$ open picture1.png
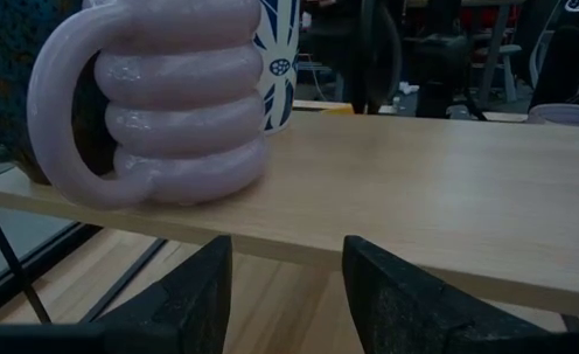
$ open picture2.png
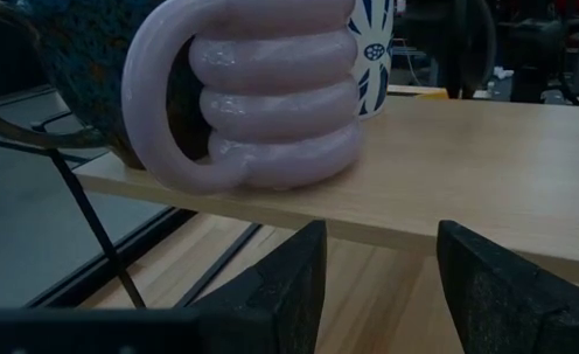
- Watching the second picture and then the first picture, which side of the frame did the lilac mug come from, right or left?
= right
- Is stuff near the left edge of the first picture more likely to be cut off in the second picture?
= no
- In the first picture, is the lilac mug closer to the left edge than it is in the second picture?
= yes
